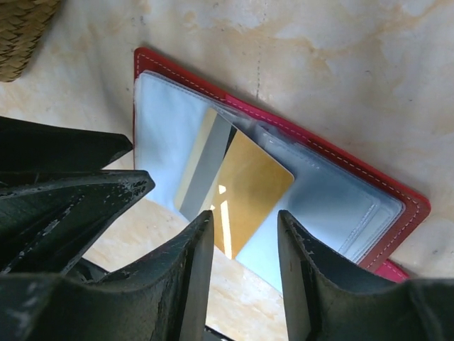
(1) For the wicker basket seen at x=0, y=26 to end up at the tan-yellow credit card, does it shift right or left?
a: right b: left
Solution: a
(2) Up or down in the image: which way must the tan-yellow credit card move to reach the wicker basket seen at x=0, y=26?
a: up b: down
Solution: a
(3) Is 0.3 inches of forward travel too little to carry the fingertips to the point where they line up with the tan-yellow credit card?
a: No b: Yes
Solution: b
